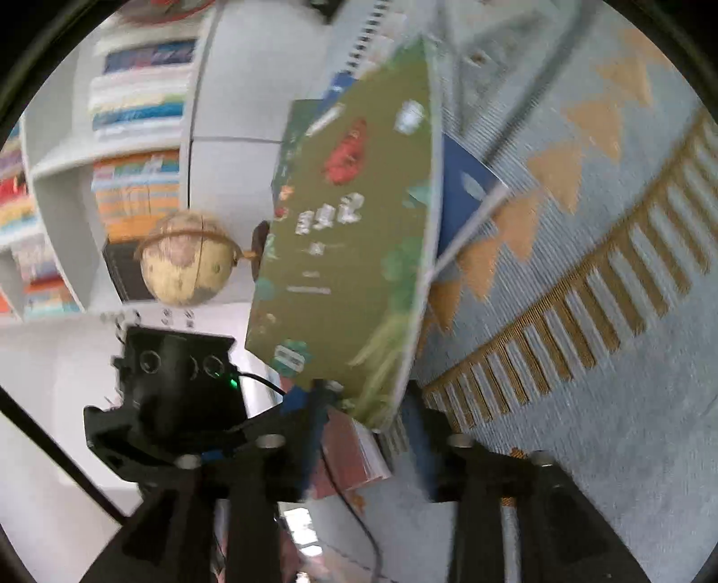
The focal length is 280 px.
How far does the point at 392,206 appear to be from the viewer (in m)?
0.13

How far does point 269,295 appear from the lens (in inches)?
7.69

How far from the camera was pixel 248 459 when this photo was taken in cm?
7.2

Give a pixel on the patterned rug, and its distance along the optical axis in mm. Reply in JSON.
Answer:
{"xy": [584, 251], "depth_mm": 66}

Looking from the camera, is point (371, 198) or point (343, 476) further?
point (343, 476)

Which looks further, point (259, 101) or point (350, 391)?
point (259, 101)

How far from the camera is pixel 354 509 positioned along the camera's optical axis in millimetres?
229

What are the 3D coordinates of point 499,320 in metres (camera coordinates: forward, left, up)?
(0.099, -0.054, -0.002)

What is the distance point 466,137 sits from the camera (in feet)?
0.33

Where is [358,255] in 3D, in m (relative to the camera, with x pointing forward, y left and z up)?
(0.137, 0.001, 0.029)

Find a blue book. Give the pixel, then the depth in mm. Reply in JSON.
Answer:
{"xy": [462, 180], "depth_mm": 105}

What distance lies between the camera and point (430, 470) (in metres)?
0.07

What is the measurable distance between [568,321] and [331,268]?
4.61 inches

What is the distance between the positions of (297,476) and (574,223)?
118 mm

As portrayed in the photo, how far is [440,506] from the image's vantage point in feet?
0.42

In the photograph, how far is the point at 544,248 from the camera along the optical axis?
0.260 feet

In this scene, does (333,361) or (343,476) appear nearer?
(333,361)

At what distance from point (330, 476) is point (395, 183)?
9.71 inches
